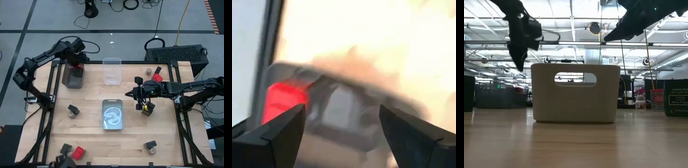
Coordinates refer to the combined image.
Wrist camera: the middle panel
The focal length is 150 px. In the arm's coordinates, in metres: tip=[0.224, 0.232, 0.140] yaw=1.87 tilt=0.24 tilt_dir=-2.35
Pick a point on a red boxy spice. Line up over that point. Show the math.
Red boxy spice: at (284, 100)
Going straight down, the gripper lands at: (345, 85)
Gap right in the picture ≈ -0.068 m
Gap up in the picture ≈ -0.006 m
Picture right, in the arm's axes = (cos(yaw), sin(yaw)) = (cos(1.87), sin(1.87)) = (-0.295, 0.956)
Picture up, in the arm's axes = (-sin(yaw), cos(yaw)) = (-0.956, -0.295)
Move = gap right × picture right + gap up × picture up = -0.068 × (-0.295, 0.956) + (-0.006) × (-0.956, -0.295) = (0.026, -0.063) m
New position = tip + move = (0.224, 0.232) + (0.026, -0.063) = (0.250, 0.169) m
Length of the move = √(0.026² + (-0.063)²) = 0.068 m
Lined up before moving (within 0.02 m)? 0.068 ≥ 0.02, so no
